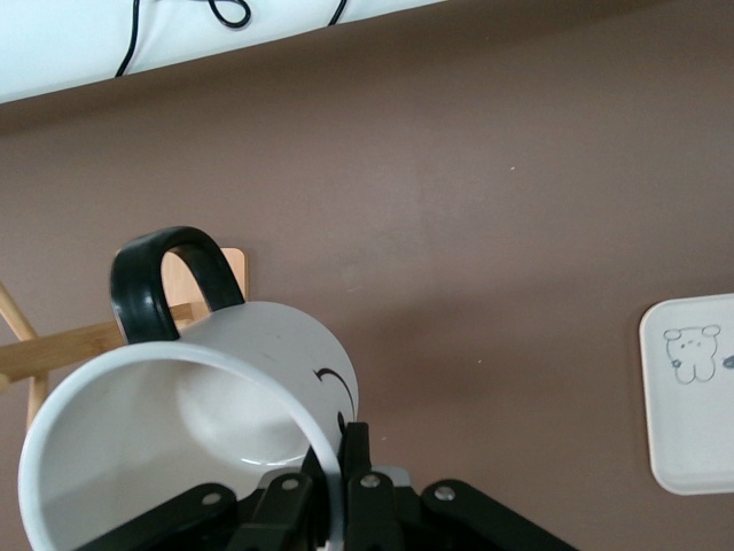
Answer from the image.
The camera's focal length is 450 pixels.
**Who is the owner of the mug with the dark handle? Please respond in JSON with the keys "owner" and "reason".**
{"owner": null, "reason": "The photo does not show who owns the mug."}

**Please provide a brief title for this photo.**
Robotic Gripper Holding a Mug

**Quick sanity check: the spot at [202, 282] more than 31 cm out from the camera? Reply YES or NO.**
NO.

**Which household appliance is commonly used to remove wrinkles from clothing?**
An iron

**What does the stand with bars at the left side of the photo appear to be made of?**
Wood

